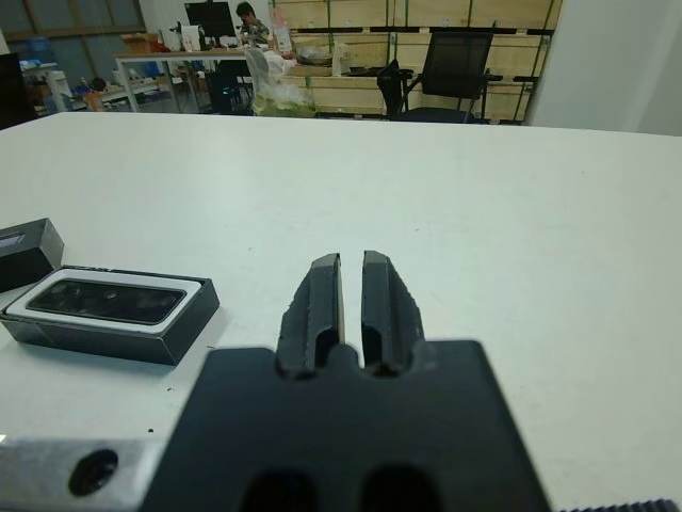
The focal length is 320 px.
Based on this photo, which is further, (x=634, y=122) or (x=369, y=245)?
(x=634, y=122)

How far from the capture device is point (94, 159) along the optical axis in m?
0.448

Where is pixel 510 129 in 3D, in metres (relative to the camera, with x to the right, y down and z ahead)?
(0.274, -0.248, 0.544)

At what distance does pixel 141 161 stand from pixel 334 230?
340 millimetres

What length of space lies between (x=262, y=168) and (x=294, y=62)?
107.17 inches

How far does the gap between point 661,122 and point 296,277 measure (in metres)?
2.855

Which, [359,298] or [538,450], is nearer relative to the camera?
[538,450]

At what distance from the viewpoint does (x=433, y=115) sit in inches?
81.71

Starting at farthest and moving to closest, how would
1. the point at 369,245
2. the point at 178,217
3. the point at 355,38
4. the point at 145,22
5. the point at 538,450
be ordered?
1. the point at 145,22
2. the point at 355,38
3. the point at 178,217
4. the point at 369,245
5. the point at 538,450

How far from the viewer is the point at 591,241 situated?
26.0cm

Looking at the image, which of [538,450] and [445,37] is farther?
[445,37]

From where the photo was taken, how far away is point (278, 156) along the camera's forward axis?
44.6cm

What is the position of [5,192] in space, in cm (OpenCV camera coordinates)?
(-41.3, -9.7, 36.2)

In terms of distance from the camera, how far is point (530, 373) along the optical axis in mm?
162

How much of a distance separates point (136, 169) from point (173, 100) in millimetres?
4318

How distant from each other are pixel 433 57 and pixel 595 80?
1.053 metres

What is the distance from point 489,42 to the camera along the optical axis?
1981mm

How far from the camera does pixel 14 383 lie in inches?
6.19

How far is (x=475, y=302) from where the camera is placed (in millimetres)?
204

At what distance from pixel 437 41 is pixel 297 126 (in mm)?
2092

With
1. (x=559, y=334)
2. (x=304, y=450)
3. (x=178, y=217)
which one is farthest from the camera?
(x=178, y=217)

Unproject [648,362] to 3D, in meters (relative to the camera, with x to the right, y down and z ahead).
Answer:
(0.158, 0.047, 0.165)

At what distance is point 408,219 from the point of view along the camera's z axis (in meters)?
0.295
